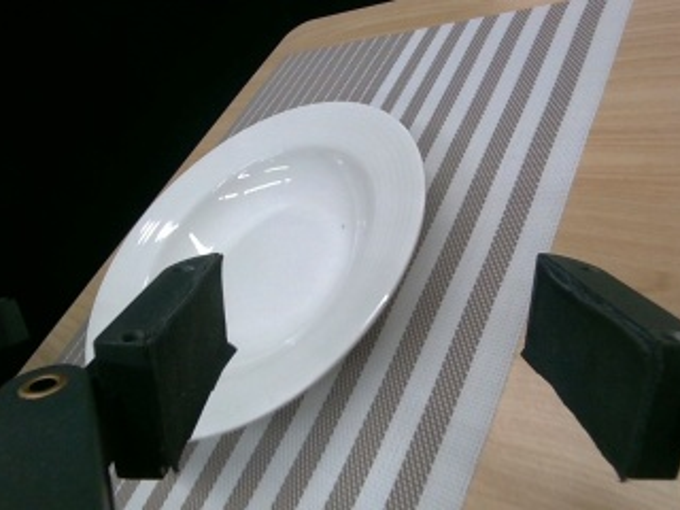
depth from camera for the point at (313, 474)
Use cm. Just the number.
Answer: 18.8
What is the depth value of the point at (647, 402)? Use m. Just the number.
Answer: 0.067
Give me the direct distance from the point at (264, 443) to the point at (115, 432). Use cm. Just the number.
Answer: 14.7
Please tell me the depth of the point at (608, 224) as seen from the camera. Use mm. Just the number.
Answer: 190
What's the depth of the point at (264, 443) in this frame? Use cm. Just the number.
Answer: 20.7
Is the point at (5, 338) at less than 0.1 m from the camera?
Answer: no
